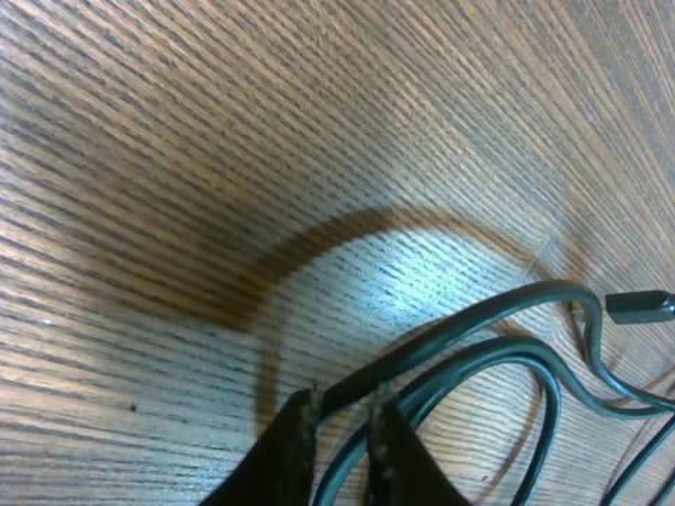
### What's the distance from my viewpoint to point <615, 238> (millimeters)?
170 millimeters

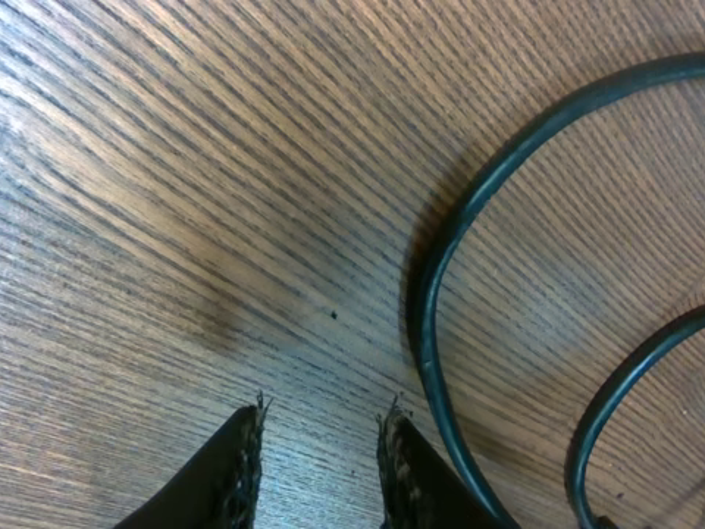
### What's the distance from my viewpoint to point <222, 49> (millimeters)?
80 millimeters

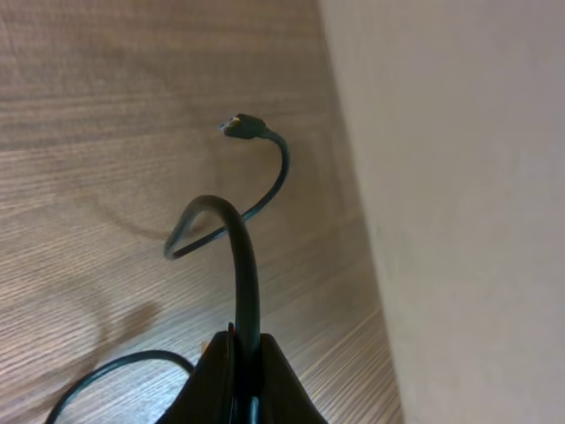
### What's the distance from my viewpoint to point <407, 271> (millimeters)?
468 millimeters

